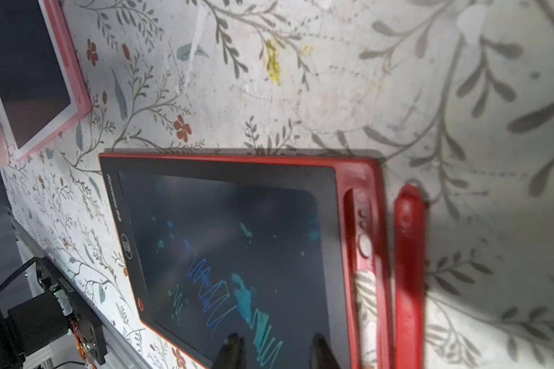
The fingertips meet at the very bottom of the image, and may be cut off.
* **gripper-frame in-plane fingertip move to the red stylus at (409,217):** right 4.1 centimetres; up 3.4 centimetres
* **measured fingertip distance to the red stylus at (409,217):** 5.6 centimetres
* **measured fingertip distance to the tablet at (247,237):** 6.1 centimetres
